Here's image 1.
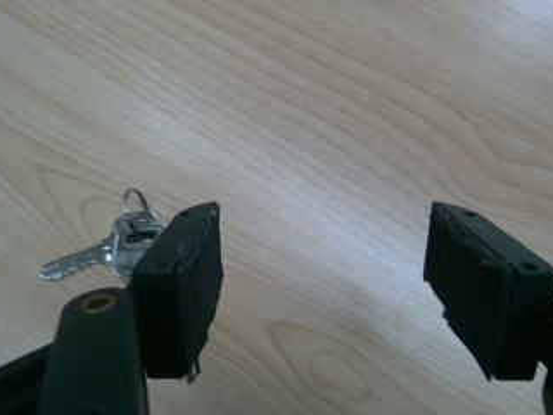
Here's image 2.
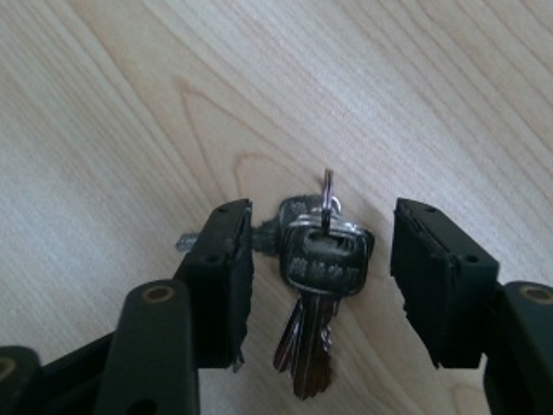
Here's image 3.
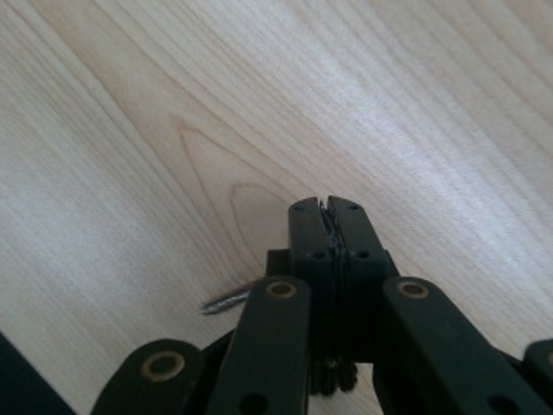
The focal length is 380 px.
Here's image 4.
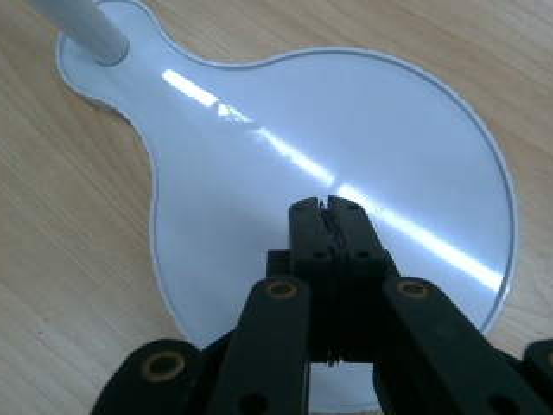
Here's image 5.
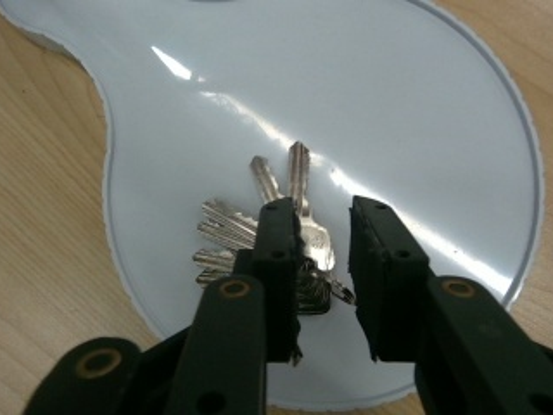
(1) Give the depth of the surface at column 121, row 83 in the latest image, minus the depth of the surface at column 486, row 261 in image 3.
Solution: 0.030m.
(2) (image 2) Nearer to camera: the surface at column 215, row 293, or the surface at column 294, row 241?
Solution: The surface at column 215, row 293.
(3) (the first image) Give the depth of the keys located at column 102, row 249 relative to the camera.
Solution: Roughly 0.161m.
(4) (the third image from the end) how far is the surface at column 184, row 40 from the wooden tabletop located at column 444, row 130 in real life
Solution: Roughly 0.096m.
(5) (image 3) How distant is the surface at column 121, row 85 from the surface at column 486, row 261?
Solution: Roughly 0.143m.
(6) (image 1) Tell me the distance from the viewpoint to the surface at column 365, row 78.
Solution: Roughly 0.185m.
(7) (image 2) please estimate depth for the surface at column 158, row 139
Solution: Roughly 0.122m.
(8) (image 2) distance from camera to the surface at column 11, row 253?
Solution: Roughly 0.124m.
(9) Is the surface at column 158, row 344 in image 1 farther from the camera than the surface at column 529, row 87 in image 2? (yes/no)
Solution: No.
